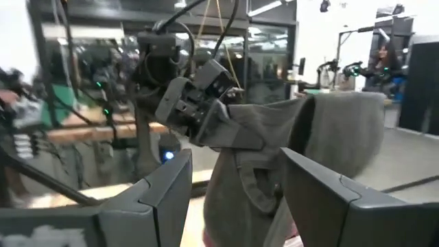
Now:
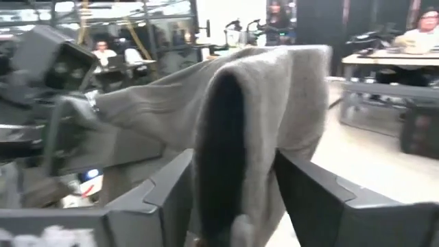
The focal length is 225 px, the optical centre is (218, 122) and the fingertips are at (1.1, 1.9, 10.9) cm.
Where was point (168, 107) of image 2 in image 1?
[271, 122]
